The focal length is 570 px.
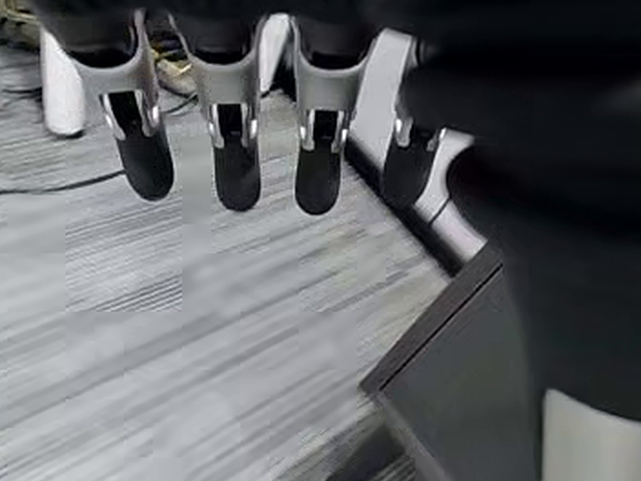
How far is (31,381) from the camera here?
0.609 metres

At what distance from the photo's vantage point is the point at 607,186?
66 millimetres

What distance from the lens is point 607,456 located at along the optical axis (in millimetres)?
93

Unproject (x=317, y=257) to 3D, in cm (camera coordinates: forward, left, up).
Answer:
(87.9, 0.8, -2.9)

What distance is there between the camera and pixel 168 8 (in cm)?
7.6

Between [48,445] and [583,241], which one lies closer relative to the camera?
[583,241]

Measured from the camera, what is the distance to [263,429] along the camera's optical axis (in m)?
0.654

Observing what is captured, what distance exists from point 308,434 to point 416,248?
0.411 metres

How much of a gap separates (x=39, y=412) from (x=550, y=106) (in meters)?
0.654

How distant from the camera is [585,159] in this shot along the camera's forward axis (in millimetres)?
63

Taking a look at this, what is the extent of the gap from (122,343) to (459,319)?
17.18 inches

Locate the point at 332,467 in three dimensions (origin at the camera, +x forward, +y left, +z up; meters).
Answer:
(0.647, -0.012, -0.272)

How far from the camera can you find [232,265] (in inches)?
32.12

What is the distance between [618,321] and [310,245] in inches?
32.20

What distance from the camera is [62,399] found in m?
0.606

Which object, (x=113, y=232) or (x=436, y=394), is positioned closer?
(x=436, y=394)

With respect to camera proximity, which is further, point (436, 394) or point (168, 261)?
point (168, 261)

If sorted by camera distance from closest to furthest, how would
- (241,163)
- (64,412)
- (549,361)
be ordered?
(549,361) → (241,163) → (64,412)

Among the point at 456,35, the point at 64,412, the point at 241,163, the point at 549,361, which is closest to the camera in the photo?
the point at 456,35

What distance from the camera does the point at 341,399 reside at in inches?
28.27

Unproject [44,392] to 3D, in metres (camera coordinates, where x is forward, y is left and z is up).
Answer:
(0.605, 0.308, -0.169)

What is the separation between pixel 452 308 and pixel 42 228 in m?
0.578

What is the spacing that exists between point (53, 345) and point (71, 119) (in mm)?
396
